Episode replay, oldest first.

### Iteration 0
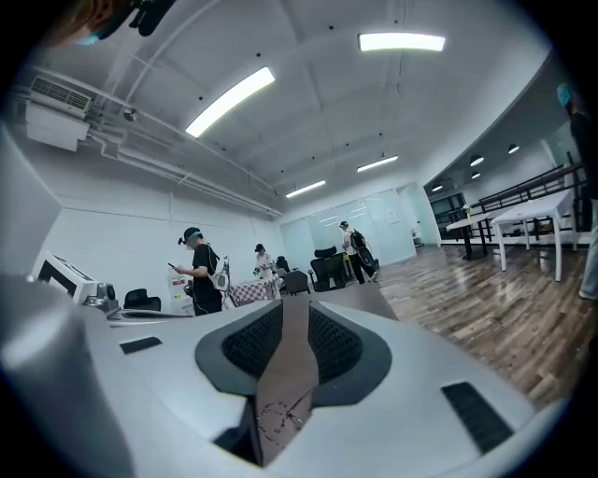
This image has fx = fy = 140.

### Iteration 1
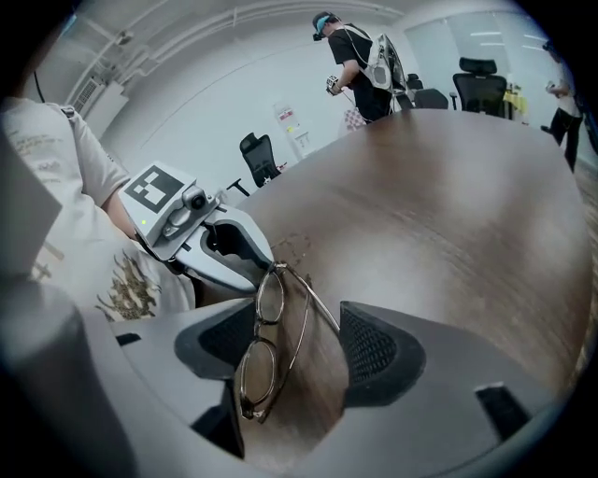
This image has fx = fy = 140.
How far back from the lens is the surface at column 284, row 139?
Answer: 6.0 feet
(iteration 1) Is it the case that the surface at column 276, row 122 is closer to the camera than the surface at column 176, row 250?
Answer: no
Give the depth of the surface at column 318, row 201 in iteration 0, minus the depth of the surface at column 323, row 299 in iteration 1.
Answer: 15.6 feet
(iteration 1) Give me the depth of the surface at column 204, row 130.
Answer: 5.0 feet
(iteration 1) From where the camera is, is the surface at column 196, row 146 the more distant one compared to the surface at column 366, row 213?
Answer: yes
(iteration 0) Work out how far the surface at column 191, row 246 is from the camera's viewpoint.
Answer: 4.8 feet
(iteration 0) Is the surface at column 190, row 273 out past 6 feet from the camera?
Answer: no
